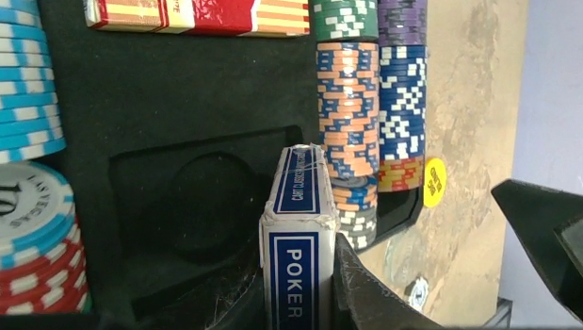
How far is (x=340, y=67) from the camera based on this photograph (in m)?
0.197

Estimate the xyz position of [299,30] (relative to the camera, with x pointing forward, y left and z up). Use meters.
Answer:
(0.180, -0.004, 0.059)

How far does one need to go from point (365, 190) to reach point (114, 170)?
0.124 metres

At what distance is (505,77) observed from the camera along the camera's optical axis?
0.507 metres

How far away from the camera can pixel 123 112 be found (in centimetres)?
14.2

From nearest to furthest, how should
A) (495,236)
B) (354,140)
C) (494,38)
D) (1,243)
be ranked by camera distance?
(1,243) < (354,140) < (494,38) < (495,236)

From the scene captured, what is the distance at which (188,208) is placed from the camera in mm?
182

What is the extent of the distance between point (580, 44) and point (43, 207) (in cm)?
62.9

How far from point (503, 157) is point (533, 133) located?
0.255ft

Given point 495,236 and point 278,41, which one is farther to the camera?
point 495,236

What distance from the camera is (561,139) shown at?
1.767 ft

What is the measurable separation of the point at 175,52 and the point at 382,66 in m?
0.128

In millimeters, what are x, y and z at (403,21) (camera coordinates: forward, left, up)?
(227, -64, 82)

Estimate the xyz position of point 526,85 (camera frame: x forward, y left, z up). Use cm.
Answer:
(56.4, -34.4, 11.6)

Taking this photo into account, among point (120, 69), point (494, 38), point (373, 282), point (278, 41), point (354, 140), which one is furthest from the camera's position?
point (494, 38)

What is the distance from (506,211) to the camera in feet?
0.685

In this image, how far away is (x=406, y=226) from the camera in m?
0.281

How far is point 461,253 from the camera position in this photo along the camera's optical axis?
0.481 meters

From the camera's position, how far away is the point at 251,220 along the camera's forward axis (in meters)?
0.206

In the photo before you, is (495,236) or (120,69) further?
(495,236)

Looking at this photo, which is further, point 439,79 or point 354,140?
point 439,79

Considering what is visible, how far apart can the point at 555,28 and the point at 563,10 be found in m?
0.024

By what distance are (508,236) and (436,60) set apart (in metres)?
0.364
